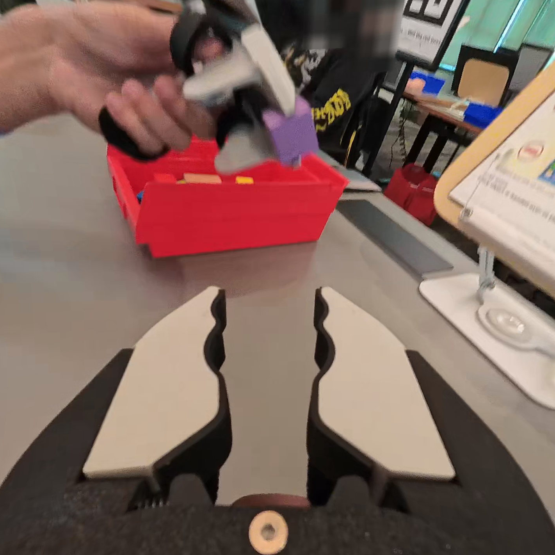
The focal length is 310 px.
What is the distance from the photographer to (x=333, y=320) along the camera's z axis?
0.104 m

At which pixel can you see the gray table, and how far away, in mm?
(19, 285), 324 mm

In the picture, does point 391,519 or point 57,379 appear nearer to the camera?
point 391,519

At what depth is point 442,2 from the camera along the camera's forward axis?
36.71 inches

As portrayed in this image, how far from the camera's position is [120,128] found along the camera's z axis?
0.250 m

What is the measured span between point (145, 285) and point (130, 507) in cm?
34.0

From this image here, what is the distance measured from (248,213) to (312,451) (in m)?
0.372

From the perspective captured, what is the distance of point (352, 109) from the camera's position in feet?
4.248

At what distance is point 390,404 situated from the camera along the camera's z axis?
0.239 ft

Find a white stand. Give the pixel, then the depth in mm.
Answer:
(514, 342), 417 mm

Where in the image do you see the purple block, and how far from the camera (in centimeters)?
[291,131], 20.4 centimeters

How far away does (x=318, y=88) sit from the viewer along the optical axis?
113.4 cm

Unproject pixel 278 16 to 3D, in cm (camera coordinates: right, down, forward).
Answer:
(0.0, -20.9, 28.7)

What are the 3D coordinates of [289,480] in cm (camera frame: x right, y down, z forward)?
(0.9, 16.0, 22.7)

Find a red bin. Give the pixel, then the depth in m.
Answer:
[230,212], 0.408 m

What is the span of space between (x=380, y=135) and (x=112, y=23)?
1118 mm

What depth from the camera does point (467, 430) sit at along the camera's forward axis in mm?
67

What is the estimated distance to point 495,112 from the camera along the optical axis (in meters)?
2.155

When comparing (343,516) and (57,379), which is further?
(57,379)
